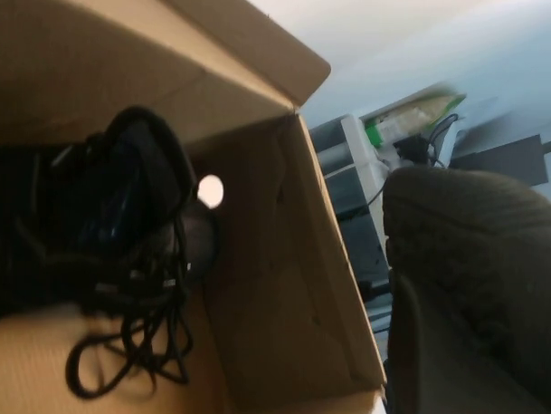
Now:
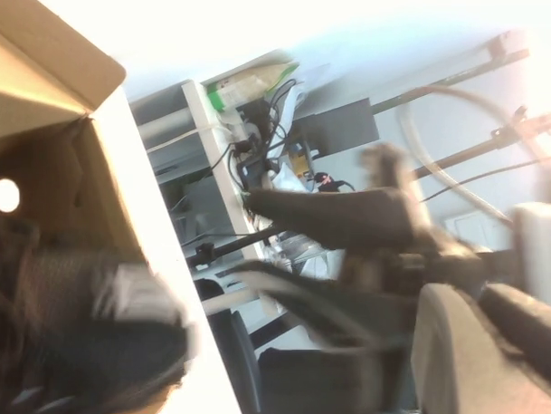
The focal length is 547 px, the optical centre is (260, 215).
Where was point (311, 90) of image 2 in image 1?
[472, 127]
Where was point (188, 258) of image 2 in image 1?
hidden
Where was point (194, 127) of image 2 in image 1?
[351, 161]
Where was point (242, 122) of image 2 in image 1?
[399, 158]
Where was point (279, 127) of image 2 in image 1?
[437, 163]
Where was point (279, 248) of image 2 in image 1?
hidden
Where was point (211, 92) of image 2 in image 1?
[369, 127]
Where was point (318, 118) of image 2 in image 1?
[478, 157]
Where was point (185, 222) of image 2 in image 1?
hidden
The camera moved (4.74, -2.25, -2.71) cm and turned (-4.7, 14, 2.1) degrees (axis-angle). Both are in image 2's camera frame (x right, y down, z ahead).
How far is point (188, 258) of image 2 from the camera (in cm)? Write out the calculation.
Match in image 1: hidden, so can't triangulate
Depth by eye ~ 101.1 cm
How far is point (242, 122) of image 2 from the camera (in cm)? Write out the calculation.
Match in image 1: (399, 158)
Lens distortion: small
Corrected for the turn = (399, 158) rotated by (4.7, -14, -2.1) degrees = (260, 112)
Disparity in x = 260 - 242 = 18 px
Pixels from centre = 260 - 260 = 0 px
Depth = (focal length * move right - pixels from centre * move ahead) / disparity = (547 * 4.74 - 0 * (-2.71)) / 18 = (2592.78 - 0) / 18 = 2592.78 / 18 = 144.0 cm
